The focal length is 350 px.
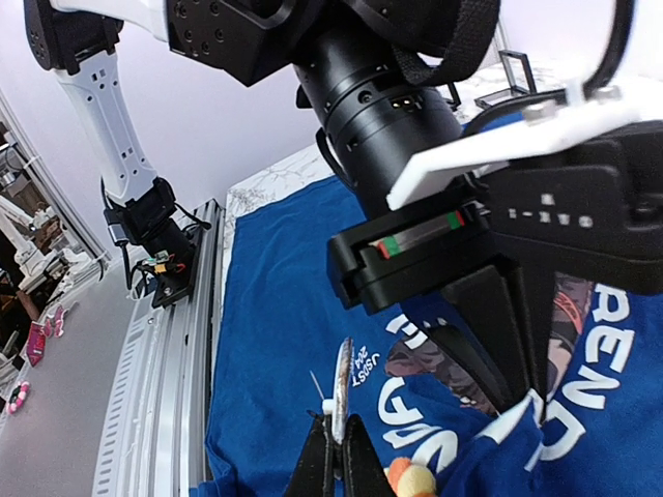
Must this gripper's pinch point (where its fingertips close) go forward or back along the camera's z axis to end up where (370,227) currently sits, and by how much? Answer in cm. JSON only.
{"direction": "forward", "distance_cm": 1.8}

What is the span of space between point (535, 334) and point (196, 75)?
0.67m

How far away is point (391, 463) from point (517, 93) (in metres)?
0.55

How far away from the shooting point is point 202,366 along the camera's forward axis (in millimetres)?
313

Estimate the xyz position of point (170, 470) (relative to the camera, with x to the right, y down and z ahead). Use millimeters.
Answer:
(-131, 180, 225)

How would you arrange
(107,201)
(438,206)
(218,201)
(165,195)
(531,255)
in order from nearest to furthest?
(531,255)
(438,206)
(107,201)
(165,195)
(218,201)

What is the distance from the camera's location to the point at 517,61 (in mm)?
421

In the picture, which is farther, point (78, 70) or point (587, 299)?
point (78, 70)

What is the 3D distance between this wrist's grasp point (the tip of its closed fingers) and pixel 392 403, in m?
0.11

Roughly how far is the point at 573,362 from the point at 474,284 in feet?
0.37

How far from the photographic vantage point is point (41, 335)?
0.54m

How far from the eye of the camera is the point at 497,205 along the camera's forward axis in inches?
2.71

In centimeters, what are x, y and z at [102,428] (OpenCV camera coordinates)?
(-24.9, 19.5, 28.9)

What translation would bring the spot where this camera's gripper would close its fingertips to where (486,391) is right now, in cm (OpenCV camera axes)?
(6.1, 0.6, 3.4)

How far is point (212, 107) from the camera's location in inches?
24.13

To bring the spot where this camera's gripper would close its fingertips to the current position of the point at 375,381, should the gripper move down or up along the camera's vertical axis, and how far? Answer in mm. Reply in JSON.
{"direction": "down", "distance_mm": 30}

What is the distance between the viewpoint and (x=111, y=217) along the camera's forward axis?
0.38 m

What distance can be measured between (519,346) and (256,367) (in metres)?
0.20

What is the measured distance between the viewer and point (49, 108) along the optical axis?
1.653 feet

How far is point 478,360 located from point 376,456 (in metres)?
0.07

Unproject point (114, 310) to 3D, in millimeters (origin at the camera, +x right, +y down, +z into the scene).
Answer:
(-358, 103, 497)

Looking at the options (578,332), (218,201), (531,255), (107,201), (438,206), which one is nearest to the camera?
(531,255)

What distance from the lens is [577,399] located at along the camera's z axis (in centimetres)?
13.9

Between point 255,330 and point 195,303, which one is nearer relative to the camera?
point 255,330

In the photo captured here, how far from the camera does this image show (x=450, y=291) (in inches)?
4.14

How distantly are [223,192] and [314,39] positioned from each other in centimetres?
59.9

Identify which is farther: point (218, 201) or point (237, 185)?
point (218, 201)
